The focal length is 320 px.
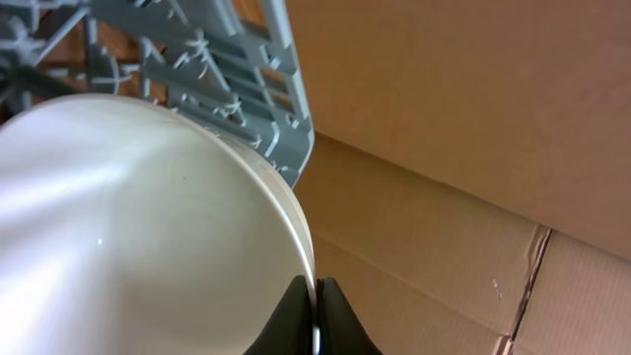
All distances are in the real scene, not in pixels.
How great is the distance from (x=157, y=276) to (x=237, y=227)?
45 mm

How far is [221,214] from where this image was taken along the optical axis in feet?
0.465

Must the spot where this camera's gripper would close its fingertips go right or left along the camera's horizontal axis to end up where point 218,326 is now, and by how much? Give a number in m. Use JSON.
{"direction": "left", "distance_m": 0.042}

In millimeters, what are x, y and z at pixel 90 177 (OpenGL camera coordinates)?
(-87, -1, -124)

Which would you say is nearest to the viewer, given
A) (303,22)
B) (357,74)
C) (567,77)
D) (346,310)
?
(346,310)

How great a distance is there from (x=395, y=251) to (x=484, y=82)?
329 millimetres

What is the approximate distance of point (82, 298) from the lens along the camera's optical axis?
0.132m

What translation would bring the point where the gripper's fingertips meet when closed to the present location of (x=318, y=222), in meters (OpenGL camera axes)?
(0.012, -0.049, -0.489)

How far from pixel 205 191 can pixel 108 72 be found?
0.111 m

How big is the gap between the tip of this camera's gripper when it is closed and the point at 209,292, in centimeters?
7.2

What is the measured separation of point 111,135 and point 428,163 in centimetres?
46.2

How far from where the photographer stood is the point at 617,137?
0.301 metres

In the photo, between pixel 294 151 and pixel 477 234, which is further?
pixel 477 234

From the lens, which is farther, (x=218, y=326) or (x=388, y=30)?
(x=388, y=30)

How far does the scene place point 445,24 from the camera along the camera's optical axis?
27.8 cm

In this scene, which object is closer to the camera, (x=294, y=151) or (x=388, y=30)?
(x=388, y=30)

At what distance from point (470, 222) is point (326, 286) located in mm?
550

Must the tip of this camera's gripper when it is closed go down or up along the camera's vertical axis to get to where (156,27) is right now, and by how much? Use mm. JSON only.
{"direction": "up", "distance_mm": 119}

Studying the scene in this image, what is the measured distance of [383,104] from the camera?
0.414m

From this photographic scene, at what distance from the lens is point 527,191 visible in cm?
44.4

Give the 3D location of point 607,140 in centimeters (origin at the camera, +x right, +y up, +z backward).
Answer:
(28.8, 3.5, -30.9)

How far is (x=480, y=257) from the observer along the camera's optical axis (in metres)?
0.541

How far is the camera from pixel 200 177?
135 millimetres

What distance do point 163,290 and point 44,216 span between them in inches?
2.21

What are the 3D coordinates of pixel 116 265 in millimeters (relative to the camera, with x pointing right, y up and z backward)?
(-87, -40, -141)

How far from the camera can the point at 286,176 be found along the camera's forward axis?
349mm

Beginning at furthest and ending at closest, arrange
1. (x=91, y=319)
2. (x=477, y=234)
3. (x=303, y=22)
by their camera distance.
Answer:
(x=477, y=234)
(x=303, y=22)
(x=91, y=319)
